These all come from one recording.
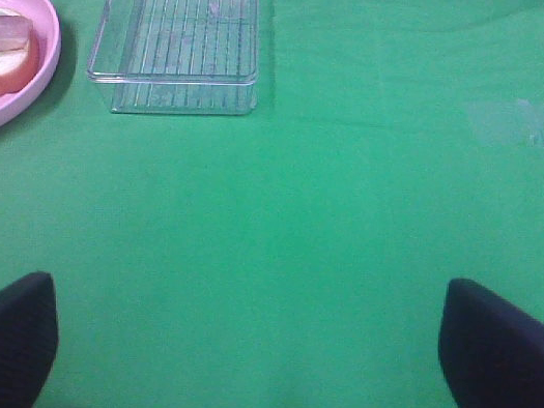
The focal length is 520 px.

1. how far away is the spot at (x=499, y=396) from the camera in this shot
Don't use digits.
ten centimetres
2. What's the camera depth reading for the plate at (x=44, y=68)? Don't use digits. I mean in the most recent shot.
forty-one centimetres
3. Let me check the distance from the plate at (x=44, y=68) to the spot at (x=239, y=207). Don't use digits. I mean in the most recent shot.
twenty centimetres
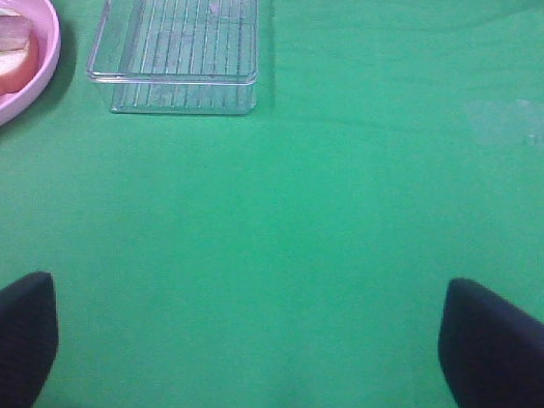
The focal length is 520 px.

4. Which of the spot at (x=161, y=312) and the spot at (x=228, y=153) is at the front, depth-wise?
the spot at (x=161, y=312)
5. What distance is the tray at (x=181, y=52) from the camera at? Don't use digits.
forty-six centimetres
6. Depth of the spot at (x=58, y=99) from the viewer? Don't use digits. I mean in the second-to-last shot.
forty-three centimetres
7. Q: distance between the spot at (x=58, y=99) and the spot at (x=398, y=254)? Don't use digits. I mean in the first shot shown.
thirty centimetres
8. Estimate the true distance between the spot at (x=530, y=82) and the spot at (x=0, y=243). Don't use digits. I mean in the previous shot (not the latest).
forty-five centimetres
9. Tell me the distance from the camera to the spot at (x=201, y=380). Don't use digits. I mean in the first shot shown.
thirty-one centimetres
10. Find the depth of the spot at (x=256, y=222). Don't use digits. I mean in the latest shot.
thirty-seven centimetres
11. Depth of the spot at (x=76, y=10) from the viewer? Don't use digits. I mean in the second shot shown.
forty-nine centimetres
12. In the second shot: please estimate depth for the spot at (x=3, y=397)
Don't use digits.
ten centimetres
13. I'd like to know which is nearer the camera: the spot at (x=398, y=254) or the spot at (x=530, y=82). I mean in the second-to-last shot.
the spot at (x=398, y=254)
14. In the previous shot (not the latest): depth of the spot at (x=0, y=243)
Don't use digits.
thirty-five centimetres
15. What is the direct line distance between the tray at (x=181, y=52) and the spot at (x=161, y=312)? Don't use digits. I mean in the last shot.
twenty-four centimetres
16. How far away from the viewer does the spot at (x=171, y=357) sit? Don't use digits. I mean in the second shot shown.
thirty-two centimetres
